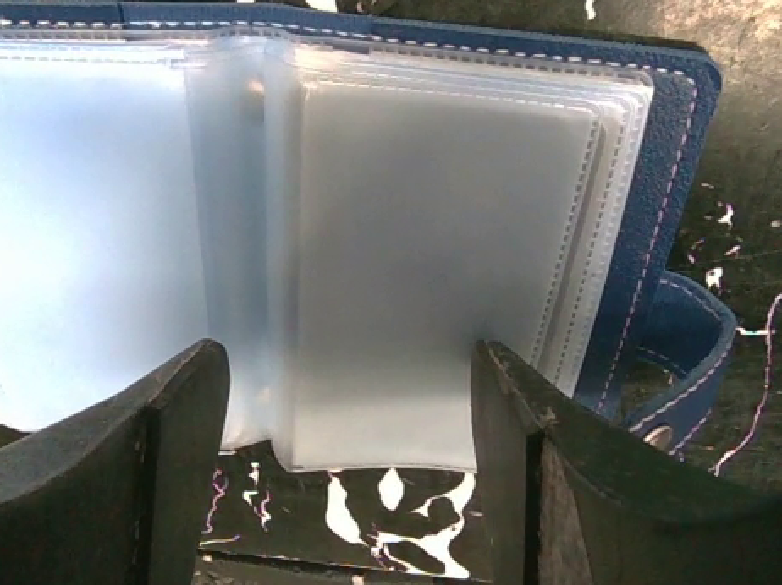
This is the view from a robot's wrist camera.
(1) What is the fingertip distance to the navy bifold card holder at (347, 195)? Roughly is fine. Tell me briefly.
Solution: Approximately 35mm.
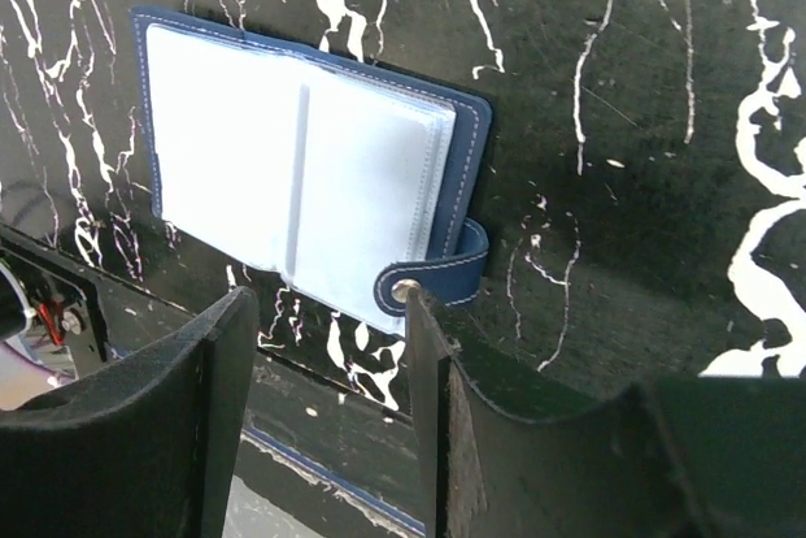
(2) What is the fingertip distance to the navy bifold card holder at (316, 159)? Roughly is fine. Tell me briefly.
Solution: Approximately 76mm.
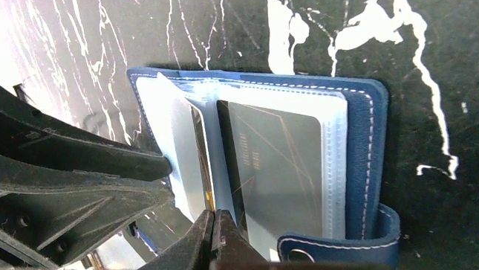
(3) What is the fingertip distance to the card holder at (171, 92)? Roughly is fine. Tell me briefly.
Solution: Approximately 65mm.
